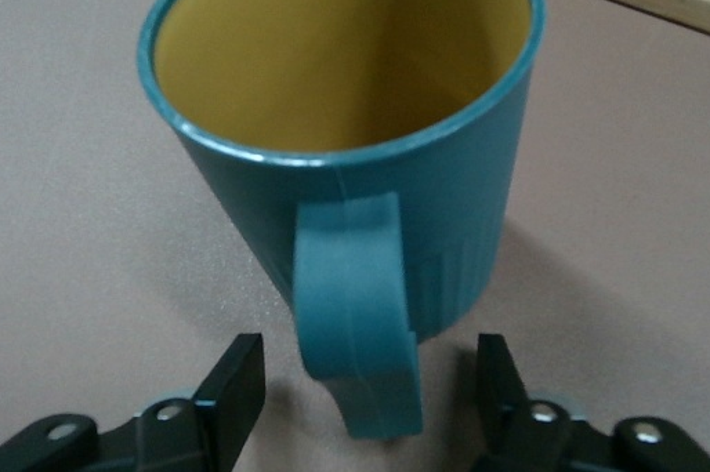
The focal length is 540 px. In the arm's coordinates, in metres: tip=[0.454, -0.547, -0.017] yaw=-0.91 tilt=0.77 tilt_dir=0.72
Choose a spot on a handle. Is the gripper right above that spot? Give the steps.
Handle: at (357, 336)
Going straight down, the gripper lands at: (368, 379)
Gap right in the picture: about 0.009 m (as if seen from straight overhead; perspective puts the point's pixel left of the landing spot)
Gap up in the picture: about -0.021 m (as if seen from straight overhead; perspective puts the point's pixel above the landing spot)
Picture right, in the arm's axes = (cos(yaw), sin(yaw)) = (cos(-0.91), sin(-0.91)) = (0.614, -0.790)
Picture up, in the arm's axes = (-sin(yaw), cos(yaw)) = (0.790, 0.614)
Move = gap right * picture right + gap up * picture up = 0.009 * (0.614, -0.790) + (-0.021) * (0.790, 0.614) = (-0.011, -0.020) m
New position = tip + move = (0.454, -0.547) + (-0.011, -0.020) = (0.443, -0.567) m
Length of the move = sqrt((-0.011)^2 + (-0.020)^2) = 0.023 m
Lined up (within 0.02 m)? 0.023 >= 0.02, so no
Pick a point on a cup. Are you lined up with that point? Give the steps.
Cup: at (334, 61)
Going straight down, the gripper lands at: (368, 379)
Gap right in the picture: about -0.003 m
Gap up in the picture: about 0.072 m
Picture right, in the arm's axes = (cos(yaw), sin(yaw)) = (cos(-0.91), sin(-0.91)) = (0.614, -0.790)
Picture up, in the arm's axes = (-sin(yaw), cos(yaw)) = (0.790, 0.614)
Move = gap right * picture right + gap up * picture up = -0.003 * (0.614, -0.790) + 0.072 * (0.790, 0.614) = (0.055, 0.047) m
New position = tip + move = (0.454, -0.547) + (0.055, 0.047) = (0.509, -0.500) m
Length of the move = sqrt(0.055^2 + 0.047^2) = 0.072 m
Lined up (within 0.02 m)? 0.072 >= 0.02, so no
